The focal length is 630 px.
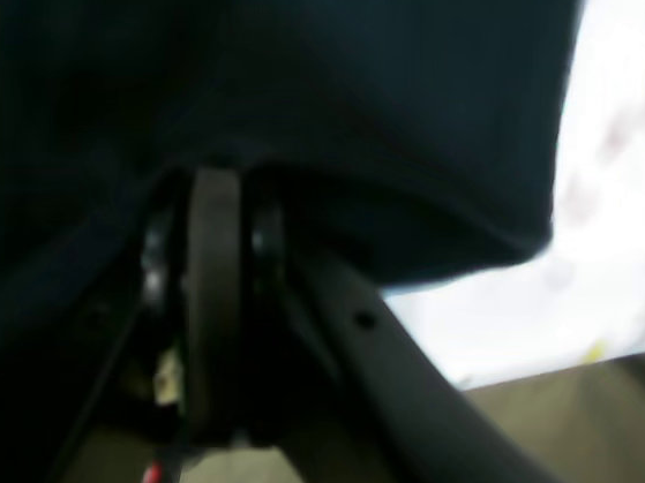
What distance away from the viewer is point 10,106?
129 mm

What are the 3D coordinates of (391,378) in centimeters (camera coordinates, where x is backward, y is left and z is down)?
(-7.2, -0.7, 1.5)

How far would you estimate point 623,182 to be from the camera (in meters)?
0.196

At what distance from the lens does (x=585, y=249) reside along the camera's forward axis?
19.9 centimetres

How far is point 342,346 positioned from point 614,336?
155 mm

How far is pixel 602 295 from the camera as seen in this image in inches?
7.97

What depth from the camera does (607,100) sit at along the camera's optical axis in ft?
0.621

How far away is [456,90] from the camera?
0.154m

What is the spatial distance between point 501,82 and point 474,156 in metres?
0.018

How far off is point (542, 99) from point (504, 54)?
0.050ft

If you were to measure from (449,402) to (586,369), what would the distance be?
3.558 ft

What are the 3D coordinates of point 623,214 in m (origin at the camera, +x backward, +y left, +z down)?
(-0.198, -0.085, -0.007)

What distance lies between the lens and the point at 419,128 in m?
0.153

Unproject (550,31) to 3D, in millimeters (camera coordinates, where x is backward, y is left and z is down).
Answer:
(-160, -52, -49)

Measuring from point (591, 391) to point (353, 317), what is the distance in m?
1.099

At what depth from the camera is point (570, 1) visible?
161mm

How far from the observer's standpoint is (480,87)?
156 millimetres
